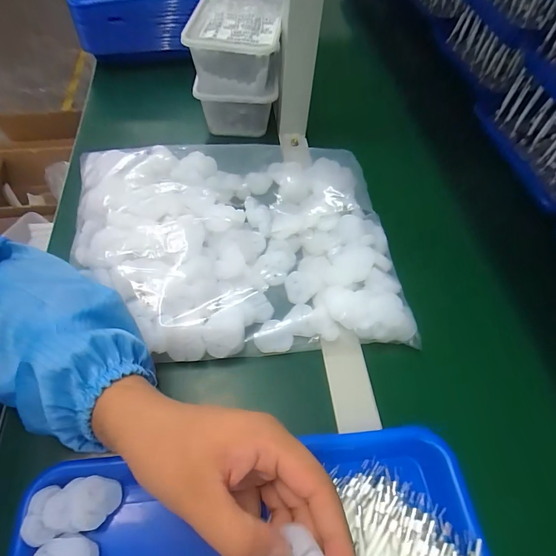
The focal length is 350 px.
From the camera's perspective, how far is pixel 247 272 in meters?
0.38

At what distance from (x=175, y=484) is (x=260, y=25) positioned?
1.792ft

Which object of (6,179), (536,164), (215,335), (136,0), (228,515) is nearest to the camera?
(228,515)

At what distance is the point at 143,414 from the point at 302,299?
0.703 ft

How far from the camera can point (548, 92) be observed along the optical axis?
54.6cm

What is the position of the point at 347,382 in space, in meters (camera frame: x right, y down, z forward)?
(0.071, 0.114, 0.365)

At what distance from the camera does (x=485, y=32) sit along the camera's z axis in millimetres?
683

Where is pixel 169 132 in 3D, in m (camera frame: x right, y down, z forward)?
(-0.181, -0.227, 0.599)

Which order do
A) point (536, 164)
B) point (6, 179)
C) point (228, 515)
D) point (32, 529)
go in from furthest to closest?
point (6, 179), point (536, 164), point (32, 529), point (228, 515)

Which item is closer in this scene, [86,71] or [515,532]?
[515,532]

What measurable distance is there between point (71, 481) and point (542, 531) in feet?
2.69

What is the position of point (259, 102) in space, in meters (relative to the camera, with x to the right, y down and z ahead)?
(-0.029, -0.226, 0.503)

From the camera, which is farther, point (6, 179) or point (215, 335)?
point (6, 179)

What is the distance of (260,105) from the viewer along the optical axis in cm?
50.9

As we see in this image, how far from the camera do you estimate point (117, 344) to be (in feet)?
0.77

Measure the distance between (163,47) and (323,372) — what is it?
0.60 meters

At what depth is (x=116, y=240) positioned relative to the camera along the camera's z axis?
33.9cm

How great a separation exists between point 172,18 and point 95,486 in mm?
655

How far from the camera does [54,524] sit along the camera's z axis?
217 millimetres

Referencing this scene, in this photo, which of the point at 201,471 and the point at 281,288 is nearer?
the point at 201,471

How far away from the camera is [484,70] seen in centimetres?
66.6

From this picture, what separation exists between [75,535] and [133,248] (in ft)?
0.79

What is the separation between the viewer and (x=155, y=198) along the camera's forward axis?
1.202 ft
